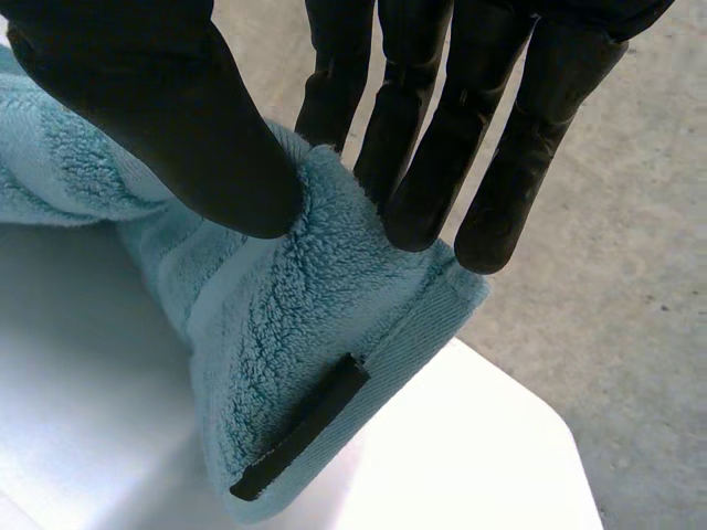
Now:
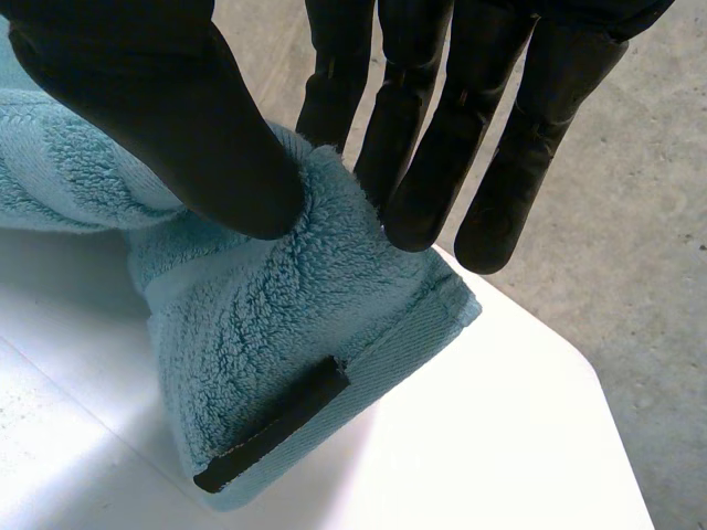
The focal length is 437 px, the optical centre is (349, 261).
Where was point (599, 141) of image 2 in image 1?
[561, 208]
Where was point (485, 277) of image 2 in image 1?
[460, 337]
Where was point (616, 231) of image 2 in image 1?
[583, 292]
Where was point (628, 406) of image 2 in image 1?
[606, 466]
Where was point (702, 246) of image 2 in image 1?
[663, 307]
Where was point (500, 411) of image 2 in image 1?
[471, 485]
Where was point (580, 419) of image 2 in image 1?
[554, 486]
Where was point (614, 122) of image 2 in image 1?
[574, 191]
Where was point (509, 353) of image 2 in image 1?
[482, 420]
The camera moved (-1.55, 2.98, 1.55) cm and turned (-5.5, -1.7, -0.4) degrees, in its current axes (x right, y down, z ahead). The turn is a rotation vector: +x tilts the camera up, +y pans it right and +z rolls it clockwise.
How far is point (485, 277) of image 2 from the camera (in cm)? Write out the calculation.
Same point in image 1: (460, 337)
Lens distortion: small
With the camera's turn undone = (460, 337) rotated by (5.5, 1.7, 0.4) degrees = (472, 296)
Parallax in y = 296 - 277 = 19 px
Pixels from centre = 296 - 261 = 35 px
Depth = (focal length * move down - pixels from centre * move ahead) / parallax = (437 * 2.98 - 35 * 1.55) / 19 = (1302.26 - 54.25) / 19 = 1248.01 / 19 = 65.7 cm
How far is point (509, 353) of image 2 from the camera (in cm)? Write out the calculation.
Same point in image 1: (482, 420)
Lens distortion: small
With the camera's turn undone = (482, 420) rotated by (5.5, 1.7, 0.4) degrees = (491, 376)
Parallax in y = 376 - 353 = 23 px
Pixels from centre = 376 - 261 = 115 px
Depth = (focal length * move down - pixels from centre * move ahead) / parallax = (437 * 2.98 - 115 * 1.55) / 23 = (1302.26 - 178.25) / 23 = 1124.01 / 23 = 48.9 cm
